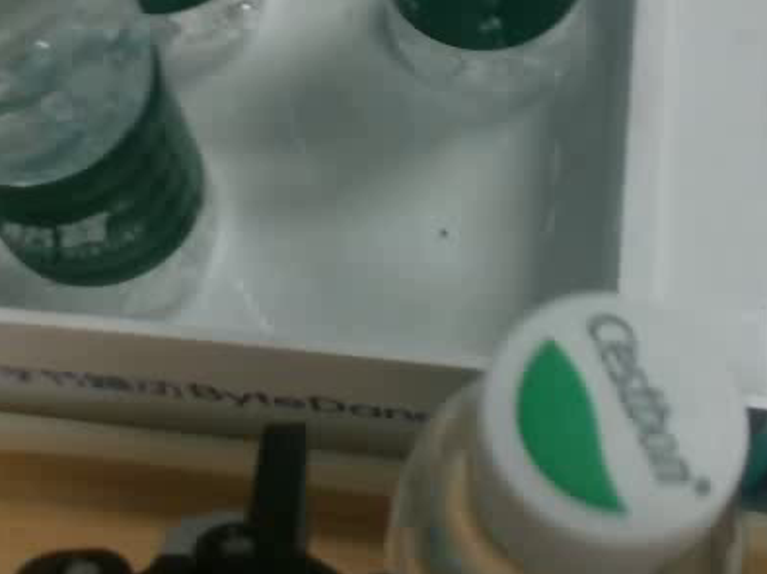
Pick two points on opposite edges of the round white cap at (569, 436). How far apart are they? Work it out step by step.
Physical span ~ 3.5 cm
Edge pixels: (476, 413), (739, 478)
Span in pixels = sqrt((739 - 476)**2 + (478 - 413)**2) = 271 px
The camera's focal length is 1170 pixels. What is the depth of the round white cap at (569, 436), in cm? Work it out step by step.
Depth = focal length * physical span / span in pixels = 1170 * 3.5 / 271 = 15.1 cm
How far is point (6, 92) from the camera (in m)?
0.246
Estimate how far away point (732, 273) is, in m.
0.275
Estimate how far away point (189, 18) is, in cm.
36.8
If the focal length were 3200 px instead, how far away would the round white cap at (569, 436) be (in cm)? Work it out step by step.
Depth = focal length * physical span / span in pixels = 3200 * 3.5 / 271 = 41.3 cm
